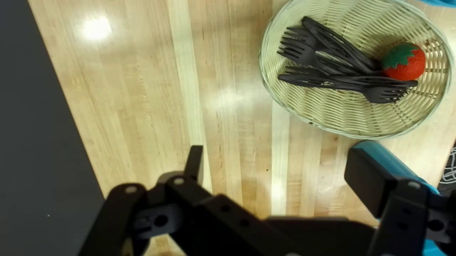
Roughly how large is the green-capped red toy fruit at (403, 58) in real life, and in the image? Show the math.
True size ~ 4.4 cm
Opposite edges: (403, 43), (403, 80)
Apparent size = 80 - 43 = 37 px
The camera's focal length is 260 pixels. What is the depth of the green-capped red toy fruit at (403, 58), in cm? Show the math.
Distance from the camera = focal length * true size / apparent size = 260 * 4.4 / 37 = 30.9 cm
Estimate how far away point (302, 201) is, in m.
0.48
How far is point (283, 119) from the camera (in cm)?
39.9
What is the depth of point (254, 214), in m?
0.50
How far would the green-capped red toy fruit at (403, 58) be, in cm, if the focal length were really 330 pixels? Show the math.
Distance from the camera = focal length * true size / apparent size = 330 * 4.4 / 37 = 39.2 cm
